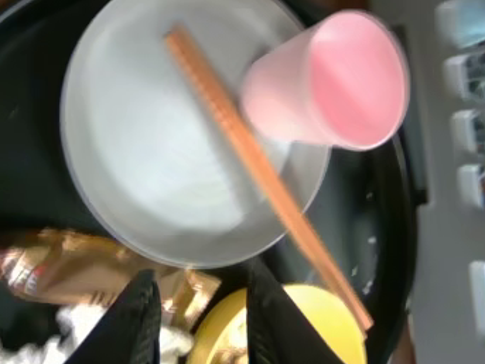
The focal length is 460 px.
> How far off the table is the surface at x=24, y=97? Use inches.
Relative to the table, the height of the surface at x=24, y=97 is 0.0 in.
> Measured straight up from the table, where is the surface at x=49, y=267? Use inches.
Measured up from the table, the surface at x=49, y=267 is at 0.9 in.
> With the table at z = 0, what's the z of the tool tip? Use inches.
To bring its tips level with the table, the hand must descend 7.6 in.
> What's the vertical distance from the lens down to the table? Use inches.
The lens's height over the table is 11.1 in.
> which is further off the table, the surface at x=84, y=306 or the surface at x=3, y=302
The one that's higher is the surface at x=84, y=306.
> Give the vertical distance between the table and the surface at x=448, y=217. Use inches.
The surface at x=448, y=217 is 1.7 in above the table.
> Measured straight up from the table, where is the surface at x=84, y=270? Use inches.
Measured up from the table, the surface at x=84, y=270 is at 0.7 in.
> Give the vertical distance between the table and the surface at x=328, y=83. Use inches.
Relative to the table, the height of the surface at x=328, y=83 is 2.3 in.
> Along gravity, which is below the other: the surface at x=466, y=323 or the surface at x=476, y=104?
The one that's lower is the surface at x=466, y=323.
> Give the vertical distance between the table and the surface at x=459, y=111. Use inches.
The surface at x=459, y=111 is 2.5 in above the table.
